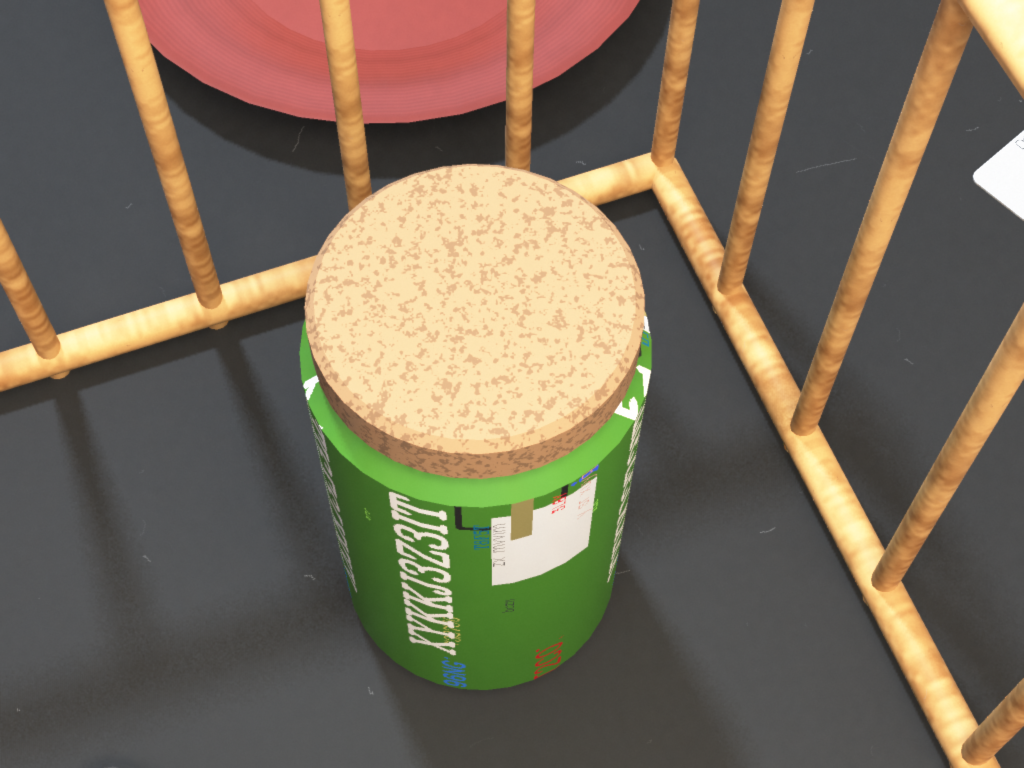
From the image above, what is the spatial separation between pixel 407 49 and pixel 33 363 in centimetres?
16.3

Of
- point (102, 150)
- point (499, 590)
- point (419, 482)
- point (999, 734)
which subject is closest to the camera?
point (419, 482)

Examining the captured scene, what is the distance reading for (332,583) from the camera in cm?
43.7

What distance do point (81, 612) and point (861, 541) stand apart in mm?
215

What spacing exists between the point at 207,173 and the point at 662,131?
146 mm

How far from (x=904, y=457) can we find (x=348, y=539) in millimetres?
177

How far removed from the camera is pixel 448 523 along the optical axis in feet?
1.055

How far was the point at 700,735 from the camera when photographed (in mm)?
417

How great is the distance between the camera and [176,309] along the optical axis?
46.4 centimetres

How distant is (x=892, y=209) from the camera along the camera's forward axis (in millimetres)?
349

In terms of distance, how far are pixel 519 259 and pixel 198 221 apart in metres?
0.143

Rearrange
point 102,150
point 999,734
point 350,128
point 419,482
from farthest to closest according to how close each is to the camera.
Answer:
point 102,150 → point 350,128 → point 999,734 → point 419,482

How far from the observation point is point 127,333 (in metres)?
0.461

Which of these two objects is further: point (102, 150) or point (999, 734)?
point (102, 150)

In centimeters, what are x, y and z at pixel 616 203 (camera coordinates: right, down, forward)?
(3.3, -5.7, 50.0)

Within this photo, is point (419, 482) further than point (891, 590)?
No

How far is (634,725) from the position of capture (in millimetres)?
418

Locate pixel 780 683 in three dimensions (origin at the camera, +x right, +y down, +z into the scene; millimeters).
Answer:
(72, 81, 424)

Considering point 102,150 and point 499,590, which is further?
point 102,150

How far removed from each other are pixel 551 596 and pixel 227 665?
10.6 cm

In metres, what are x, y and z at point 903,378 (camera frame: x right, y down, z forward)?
(0.117, -0.002, 0.470)

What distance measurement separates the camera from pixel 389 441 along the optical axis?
304mm

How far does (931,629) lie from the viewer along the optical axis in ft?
1.417
